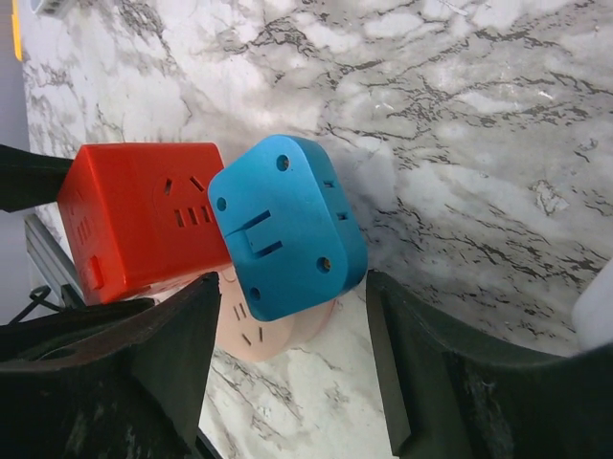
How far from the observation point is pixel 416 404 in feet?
0.275

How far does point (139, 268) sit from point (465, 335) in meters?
0.113

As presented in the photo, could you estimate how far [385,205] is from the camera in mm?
159

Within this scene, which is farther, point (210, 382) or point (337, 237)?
point (210, 382)

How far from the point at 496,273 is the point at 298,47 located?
0.429 feet

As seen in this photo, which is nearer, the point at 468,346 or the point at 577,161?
the point at 468,346

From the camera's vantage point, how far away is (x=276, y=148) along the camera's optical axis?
5.38 inches

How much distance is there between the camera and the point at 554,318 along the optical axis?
4.84 inches

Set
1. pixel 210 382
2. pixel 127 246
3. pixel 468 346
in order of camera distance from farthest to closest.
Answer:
pixel 210 382 > pixel 127 246 > pixel 468 346

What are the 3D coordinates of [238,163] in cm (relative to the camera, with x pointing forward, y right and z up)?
(14.6, -2.7, 2.7)

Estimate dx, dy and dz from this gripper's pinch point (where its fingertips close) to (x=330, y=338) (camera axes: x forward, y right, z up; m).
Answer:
(0.044, 0.017, -0.036)

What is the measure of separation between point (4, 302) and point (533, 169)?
81.4 centimetres

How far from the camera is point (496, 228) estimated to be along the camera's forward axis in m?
0.130

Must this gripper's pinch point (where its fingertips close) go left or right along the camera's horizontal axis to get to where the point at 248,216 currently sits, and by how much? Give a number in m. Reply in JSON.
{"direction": "left", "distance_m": 0.018}

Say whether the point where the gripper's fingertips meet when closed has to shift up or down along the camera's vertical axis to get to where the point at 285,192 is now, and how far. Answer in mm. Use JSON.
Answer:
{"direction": "up", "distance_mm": 34}

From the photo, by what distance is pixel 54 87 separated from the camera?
414 mm

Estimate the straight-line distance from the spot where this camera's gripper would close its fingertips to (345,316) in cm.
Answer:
4.7

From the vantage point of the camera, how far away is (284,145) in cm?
13.5

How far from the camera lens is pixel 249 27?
0.635ft

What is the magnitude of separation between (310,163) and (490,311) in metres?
0.085

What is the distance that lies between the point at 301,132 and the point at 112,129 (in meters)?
0.227

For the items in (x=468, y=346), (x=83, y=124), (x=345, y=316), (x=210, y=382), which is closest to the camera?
(x=468, y=346)

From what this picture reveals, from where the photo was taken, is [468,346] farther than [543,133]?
No

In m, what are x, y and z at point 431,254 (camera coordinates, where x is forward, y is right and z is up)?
(0.148, 0.048, -0.009)

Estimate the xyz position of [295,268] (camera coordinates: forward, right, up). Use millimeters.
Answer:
(139, -5, -13)

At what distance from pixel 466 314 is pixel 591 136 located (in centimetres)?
7.2

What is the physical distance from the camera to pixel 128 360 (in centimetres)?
7.5
